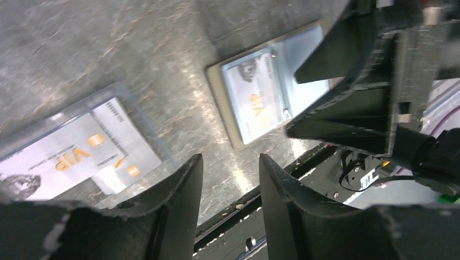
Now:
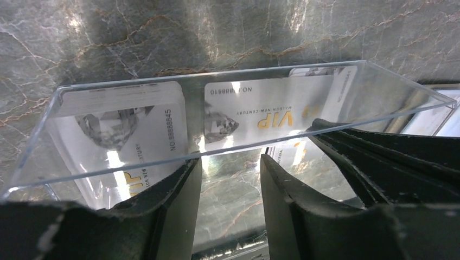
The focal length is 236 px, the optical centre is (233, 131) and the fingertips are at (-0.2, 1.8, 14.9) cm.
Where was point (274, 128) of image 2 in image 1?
[76, 165]
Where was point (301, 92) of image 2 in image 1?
[70, 132]
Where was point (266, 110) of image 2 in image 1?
[53, 156]
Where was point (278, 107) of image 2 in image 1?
[62, 150]
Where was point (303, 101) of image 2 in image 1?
[80, 136]
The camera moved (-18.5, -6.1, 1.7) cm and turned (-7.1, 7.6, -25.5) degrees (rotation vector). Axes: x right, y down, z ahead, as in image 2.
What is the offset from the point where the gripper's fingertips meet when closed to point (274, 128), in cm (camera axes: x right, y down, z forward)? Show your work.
In image 1: (76, 165)
Lens distortion: small
Without the rotation = (76, 165) rotated by (7.1, -7.6, 25.5) degrees = (33, 52)
Shift in x = 33 - 274 = -241 px
Pixels from centre = 33 - 233 = -200 px
Depth = (focal length · move right - pixels from centre · move ahead) / shift = (236 · (-18.5) - (-200) · 1.7) / (-241) = (-4366 - (-340)) / (-241) = -4026 / (-241) = 16.7 cm
Right of the camera = (x - centre x) · depth / focal length = (274 - 233) · 16.7 / 236 = 2.9 cm
Down from the camera = (y - centre y) · depth / focal length = (128 - 131) · 16.7 / 236 = -0.2 cm
Offset = (right, down, depth) - fingertips = (2.9, -0.2, 16.7) - (-0.2, 1.8, 14.9) = (3.1, -2.0, 1.8) cm
If I closed now, would that point be between the fingertips? no
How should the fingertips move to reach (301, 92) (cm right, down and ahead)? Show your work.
In image 1: (70, 132)
Lens distortion: small
Without the rotation = (70, 132) rotated by (7.1, -7.6, 25.5) degrees = (39, 14)
Shift in x = 39 - 301 = -262 px
Pixels from centre = 39 - 233 = -194 px
Depth = (focal length · move right - pixels from centre · move ahead) / shift = (236 · (-18.5) - (-194) · 1.7) / (-262) = (-4366 - (-329.8)) / (-262) = -4036.2 / (-262) = 15.4 cm
Right of the camera = (x - centre x) · depth / focal length = (301 - 233) · 15.4 / 236 = 4.4 cm
Down from the camera = (y - centre y) · depth / focal length = (92 - 131) · 15.4 / 236 = -2.5 cm
Offset = (right, down, depth) - fingertips = (4.4, -2.5, 15.4) - (-0.2, 1.8, 14.9) = (4.6, -4.3, 0.5) cm
If I closed now, would that point be between the fingertips? no
